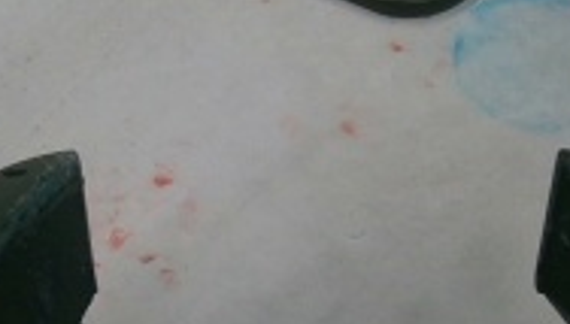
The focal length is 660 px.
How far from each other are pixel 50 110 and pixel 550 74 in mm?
127

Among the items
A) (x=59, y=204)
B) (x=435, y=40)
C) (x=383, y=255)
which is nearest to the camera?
(x=59, y=204)

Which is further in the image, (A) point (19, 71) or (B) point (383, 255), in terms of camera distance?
(A) point (19, 71)

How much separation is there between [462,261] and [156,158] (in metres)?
0.076

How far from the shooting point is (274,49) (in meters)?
0.179

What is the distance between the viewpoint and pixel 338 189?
0.149m

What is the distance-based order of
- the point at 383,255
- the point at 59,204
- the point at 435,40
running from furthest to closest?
1. the point at 435,40
2. the point at 383,255
3. the point at 59,204

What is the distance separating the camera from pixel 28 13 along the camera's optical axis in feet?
0.663

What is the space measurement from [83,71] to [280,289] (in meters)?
0.089

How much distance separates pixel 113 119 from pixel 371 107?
6.5 centimetres

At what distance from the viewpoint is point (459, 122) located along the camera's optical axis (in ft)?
0.514

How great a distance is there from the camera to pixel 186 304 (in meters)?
0.136

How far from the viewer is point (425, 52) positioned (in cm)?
17.1

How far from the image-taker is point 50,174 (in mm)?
99

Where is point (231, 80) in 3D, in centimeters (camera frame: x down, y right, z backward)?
(-2.1, -1.4, -17.4)

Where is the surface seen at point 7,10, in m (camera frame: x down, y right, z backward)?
(-0.045, -0.084, -0.204)

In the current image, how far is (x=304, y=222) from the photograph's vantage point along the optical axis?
0.476 ft

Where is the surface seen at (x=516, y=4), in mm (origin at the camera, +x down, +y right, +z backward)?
(-41, 61, -178)

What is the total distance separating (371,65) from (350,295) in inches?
2.56

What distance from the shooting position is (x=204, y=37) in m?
0.185

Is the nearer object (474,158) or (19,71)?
(474,158)

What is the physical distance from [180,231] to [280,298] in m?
0.029
